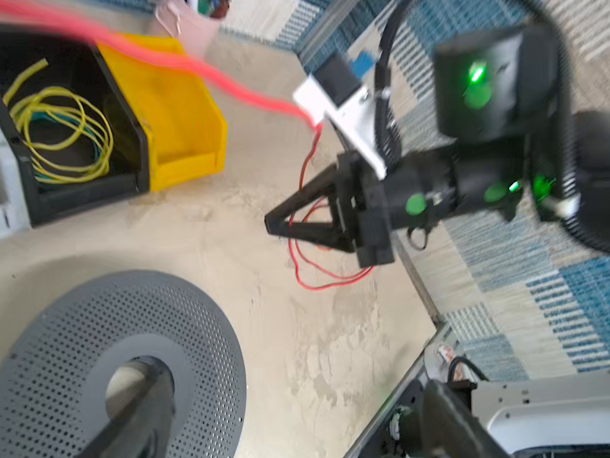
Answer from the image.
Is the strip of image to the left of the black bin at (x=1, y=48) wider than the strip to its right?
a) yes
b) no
b

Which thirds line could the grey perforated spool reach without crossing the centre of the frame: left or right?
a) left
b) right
a

